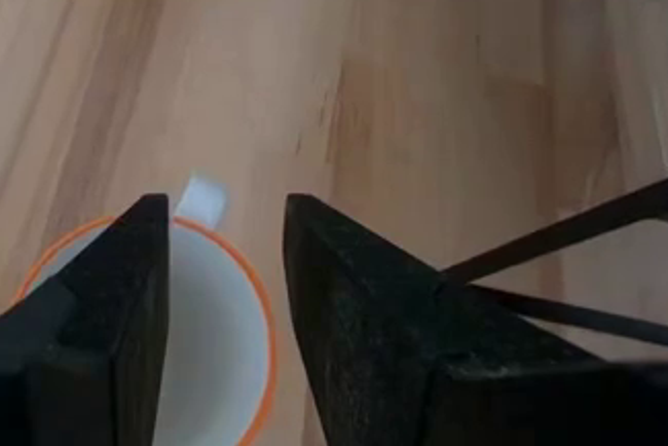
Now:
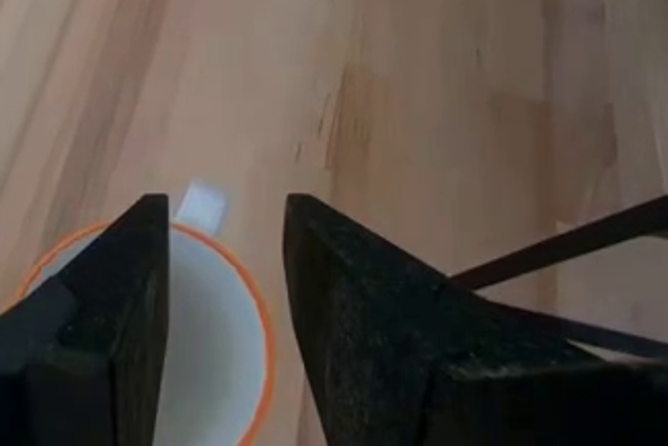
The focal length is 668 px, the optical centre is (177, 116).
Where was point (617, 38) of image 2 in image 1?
[616, 21]
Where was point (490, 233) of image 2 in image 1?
[493, 221]
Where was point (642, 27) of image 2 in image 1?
[641, 10]
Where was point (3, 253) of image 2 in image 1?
[5, 252]
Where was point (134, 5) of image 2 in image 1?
[131, 0]
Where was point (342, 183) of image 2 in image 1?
[343, 177]
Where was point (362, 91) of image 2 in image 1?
[362, 81]
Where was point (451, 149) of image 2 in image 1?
[452, 137]
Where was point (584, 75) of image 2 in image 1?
[585, 60]
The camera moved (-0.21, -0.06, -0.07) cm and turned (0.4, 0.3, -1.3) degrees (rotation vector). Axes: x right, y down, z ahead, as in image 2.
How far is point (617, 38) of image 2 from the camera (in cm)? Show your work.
Match in image 1: (616, 21)
Lens distortion: small
Corrected for the turn = (616, 21) rotated by (-0.4, -0.3, 1.3) degrees = (613, 36)
Shift in x = 613 - 617 = -4 px, too small to triangulate
Depth ≈ 27.0 cm
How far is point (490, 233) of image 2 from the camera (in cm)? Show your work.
Match in image 1: (493, 221)
Lens distortion: small
Corrected for the turn = (493, 221) rotated by (-0.4, -0.3, 1.3) degrees = (487, 233)
Shift in x = 487 - 490 = -3 px, too small to triangulate
Depth ≈ 37.3 cm
